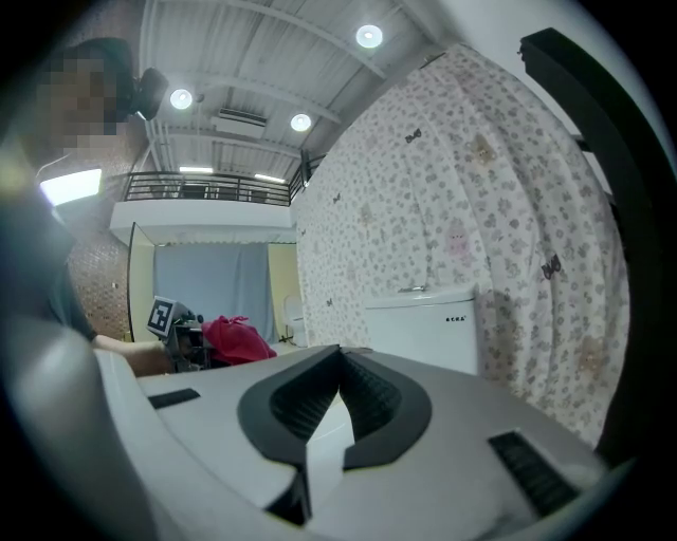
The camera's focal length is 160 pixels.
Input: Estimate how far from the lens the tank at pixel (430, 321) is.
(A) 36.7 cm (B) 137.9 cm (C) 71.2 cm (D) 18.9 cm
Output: (A) 36.7 cm
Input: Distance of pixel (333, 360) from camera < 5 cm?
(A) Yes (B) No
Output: (B) No
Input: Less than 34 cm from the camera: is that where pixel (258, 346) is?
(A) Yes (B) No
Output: (A) Yes
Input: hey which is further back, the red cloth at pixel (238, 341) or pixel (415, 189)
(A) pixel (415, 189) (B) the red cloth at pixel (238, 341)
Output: (A) pixel (415, 189)
